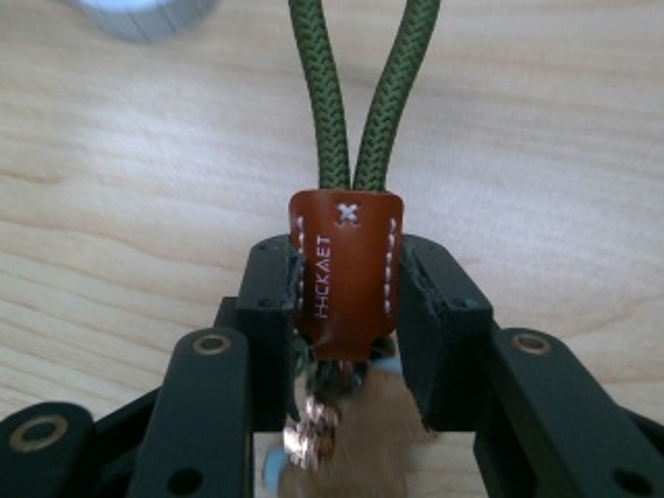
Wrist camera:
From the viewpoint of this photo, the spot at pixel column 579, row 474 is five centimetres away.
The spot at pixel column 216, row 67 and the spot at pixel column 418, row 355 sit about twelve centimetres from each other.
Judging by eye, the spot at pixel column 474, row 467 is thirteen centimetres from the camera.
From where the picture was taken, the spot at pixel column 216, row 67 is about fifteen centimetres away.
The range offset of the spot at pixel column 478, row 239 beyond the spot at pixel column 418, row 355 is six centimetres.
Between the spot at pixel column 111, row 42 and the spot at pixel column 262, row 426, the one more in the foreground is the spot at pixel column 262, row 426.
The segment joining the spot at pixel column 579, row 474 and the spot at pixel column 478, row 239 has a length of ten centimetres.
